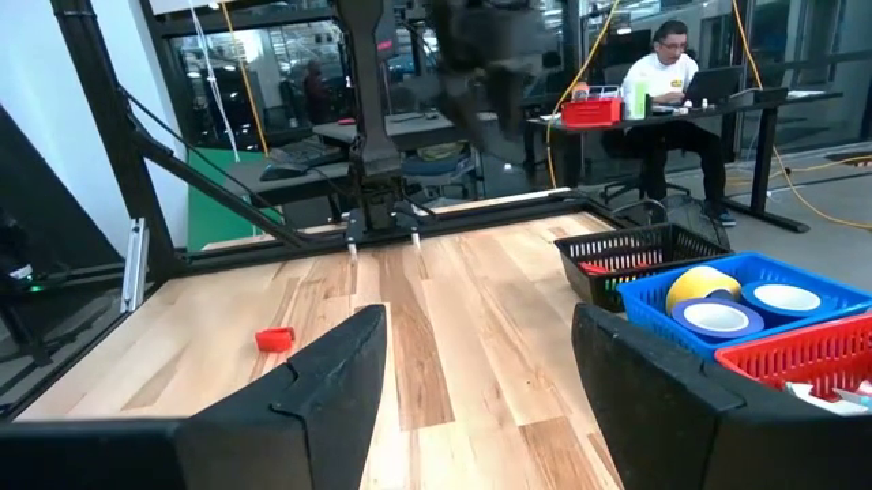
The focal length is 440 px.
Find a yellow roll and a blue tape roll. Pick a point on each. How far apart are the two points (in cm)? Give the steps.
Yellow roll: at (703, 279), depth ≈ 38.3 cm
Blue tape roll: at (718, 319), depth ≈ 33.8 cm
Difference in the image plane ≈ 3.1 cm
Depth difference = 38.3 − 33.8 = 4.5 cm
Distance = √(difference in the image plane² + depth difference²) = √(3.1² + 4.5²) = 5.5 cm
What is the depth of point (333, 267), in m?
0.69
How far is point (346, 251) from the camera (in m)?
0.75
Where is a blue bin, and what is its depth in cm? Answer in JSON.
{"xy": [752, 267], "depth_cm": 41.6}
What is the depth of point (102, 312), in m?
0.62
